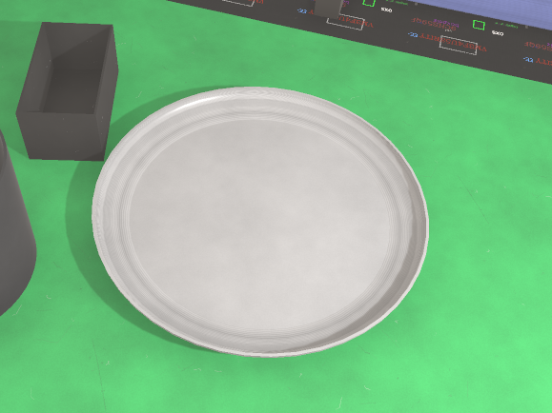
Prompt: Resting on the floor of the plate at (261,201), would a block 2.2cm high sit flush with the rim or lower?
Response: No.

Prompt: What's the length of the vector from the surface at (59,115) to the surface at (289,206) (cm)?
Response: About 17.9cm.

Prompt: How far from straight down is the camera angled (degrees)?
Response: About 38 degrees.

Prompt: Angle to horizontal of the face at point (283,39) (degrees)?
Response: About 0 degrees.

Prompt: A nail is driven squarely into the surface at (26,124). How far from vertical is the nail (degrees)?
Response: About 90 degrees.

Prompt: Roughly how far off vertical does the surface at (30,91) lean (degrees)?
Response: About 0 degrees.

